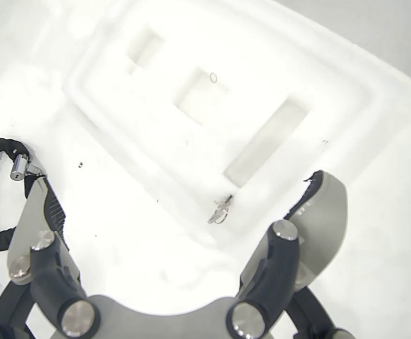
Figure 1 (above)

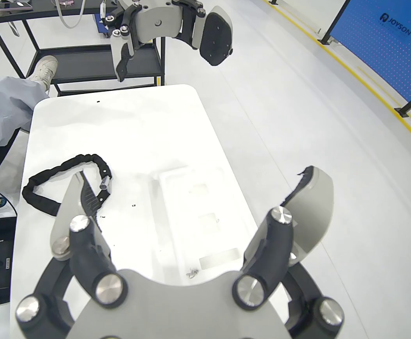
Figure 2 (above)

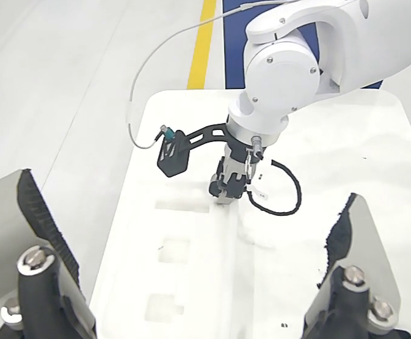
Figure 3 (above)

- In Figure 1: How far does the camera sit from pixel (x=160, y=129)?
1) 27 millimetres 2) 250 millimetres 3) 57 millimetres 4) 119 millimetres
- 2
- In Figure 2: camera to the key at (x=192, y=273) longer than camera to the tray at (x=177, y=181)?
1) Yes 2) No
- 2
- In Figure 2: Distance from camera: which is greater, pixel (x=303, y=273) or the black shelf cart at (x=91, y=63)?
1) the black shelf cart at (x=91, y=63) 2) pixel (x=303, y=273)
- 1
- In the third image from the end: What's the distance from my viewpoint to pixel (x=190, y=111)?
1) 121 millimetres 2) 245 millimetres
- 2
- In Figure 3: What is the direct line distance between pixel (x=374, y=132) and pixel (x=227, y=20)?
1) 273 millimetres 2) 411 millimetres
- 2
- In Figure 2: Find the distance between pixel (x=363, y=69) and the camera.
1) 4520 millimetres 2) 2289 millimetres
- 2
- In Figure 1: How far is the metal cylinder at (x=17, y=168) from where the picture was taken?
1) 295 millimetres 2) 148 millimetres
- 1
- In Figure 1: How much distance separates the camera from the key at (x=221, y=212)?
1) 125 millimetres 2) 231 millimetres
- 2
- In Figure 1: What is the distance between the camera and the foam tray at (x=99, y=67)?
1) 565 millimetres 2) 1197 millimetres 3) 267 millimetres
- 3
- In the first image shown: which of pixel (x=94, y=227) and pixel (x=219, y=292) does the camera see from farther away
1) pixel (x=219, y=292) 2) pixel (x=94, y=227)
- 2
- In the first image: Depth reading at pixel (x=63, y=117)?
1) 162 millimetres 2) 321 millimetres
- 2
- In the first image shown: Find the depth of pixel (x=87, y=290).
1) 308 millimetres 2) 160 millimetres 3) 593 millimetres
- 1
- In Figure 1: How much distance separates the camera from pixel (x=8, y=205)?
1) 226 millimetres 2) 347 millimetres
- 2
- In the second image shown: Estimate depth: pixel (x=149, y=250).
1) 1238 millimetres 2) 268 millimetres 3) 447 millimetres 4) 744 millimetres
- 3
